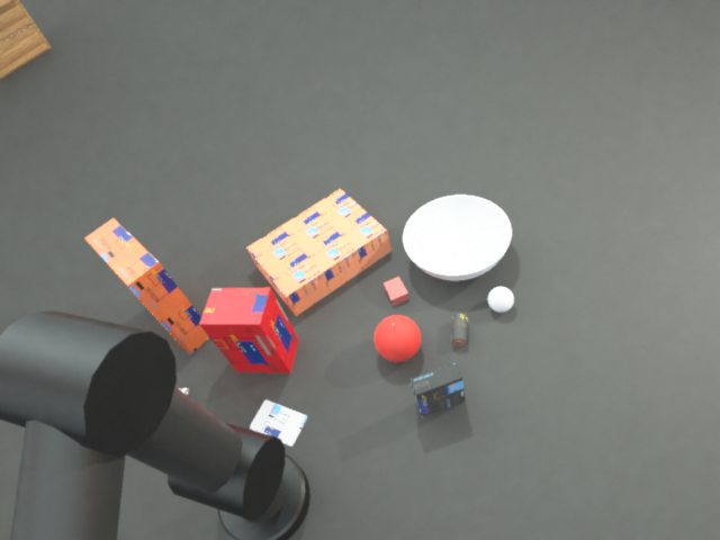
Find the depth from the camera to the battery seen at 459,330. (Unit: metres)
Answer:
0.904 metres
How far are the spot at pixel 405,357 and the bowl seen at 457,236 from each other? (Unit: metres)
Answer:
0.295 metres
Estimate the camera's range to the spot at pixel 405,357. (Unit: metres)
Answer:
0.882 metres
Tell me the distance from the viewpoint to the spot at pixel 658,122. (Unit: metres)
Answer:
1.147 metres
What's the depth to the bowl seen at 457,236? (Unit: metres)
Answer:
1.058 metres
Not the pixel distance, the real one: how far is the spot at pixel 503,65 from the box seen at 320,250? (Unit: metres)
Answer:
0.745 metres
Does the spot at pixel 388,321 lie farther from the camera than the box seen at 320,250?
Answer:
no
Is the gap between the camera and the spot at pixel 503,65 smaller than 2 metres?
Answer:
yes
